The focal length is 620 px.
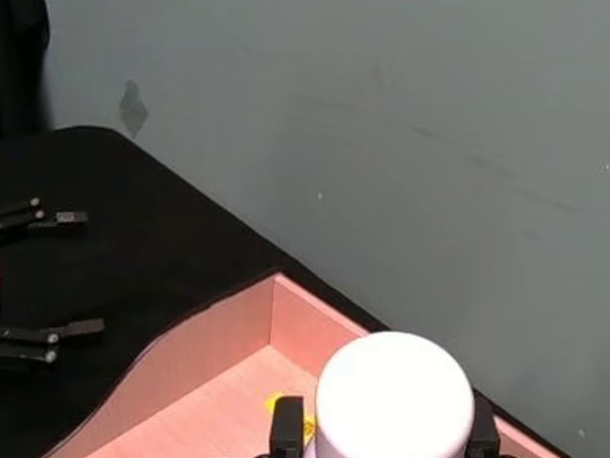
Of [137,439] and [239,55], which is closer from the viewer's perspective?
[137,439]

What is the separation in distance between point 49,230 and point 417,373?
12.12 inches

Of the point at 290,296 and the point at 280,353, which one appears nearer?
the point at 290,296

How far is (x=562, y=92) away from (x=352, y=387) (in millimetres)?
304

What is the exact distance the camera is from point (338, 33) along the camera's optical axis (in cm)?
49.6

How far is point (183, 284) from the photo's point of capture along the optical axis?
1.893 ft

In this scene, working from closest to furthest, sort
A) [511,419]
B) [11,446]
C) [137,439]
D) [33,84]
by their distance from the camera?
[137,439], [11,446], [511,419], [33,84]

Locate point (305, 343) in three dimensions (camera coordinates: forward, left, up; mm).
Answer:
(367, -1, -68)

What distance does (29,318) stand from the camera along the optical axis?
0.521 metres

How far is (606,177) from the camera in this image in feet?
1.206

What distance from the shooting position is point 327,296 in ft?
1.946

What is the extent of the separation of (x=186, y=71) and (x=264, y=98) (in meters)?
0.132

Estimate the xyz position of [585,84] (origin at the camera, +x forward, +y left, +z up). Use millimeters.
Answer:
(359, -169, 87)

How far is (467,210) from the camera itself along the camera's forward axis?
0.456m

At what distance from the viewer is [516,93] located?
396 millimetres

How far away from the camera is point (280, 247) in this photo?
650 mm

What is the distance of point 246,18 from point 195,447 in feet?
1.305

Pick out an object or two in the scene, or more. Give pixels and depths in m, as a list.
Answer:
- cap (392, 405): 0.131 m
